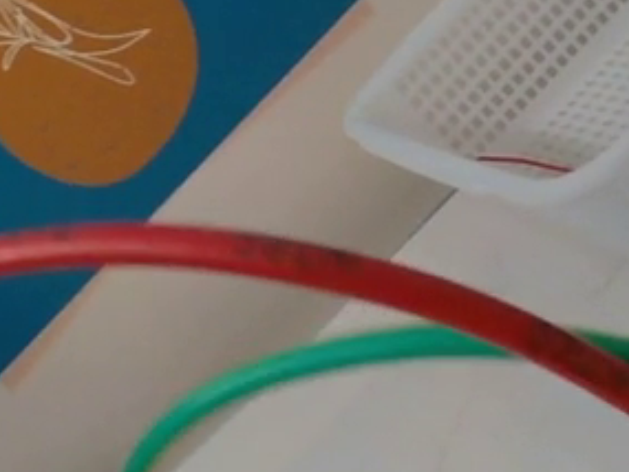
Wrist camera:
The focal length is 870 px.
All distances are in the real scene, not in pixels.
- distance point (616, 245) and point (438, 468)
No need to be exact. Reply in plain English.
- About 6 in.
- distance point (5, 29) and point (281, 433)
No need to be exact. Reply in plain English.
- About 13 in.
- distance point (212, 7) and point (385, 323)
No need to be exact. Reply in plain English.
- About 10 in.
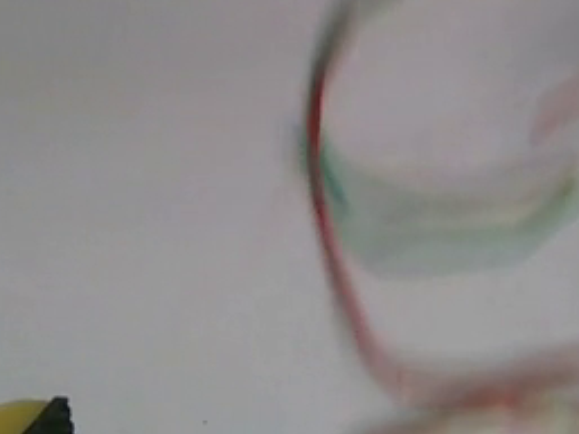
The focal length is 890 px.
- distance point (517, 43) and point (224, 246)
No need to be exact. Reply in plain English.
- About 5 in.
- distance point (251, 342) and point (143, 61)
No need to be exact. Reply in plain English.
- About 4 in.
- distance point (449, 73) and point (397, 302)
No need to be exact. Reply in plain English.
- About 3 in.
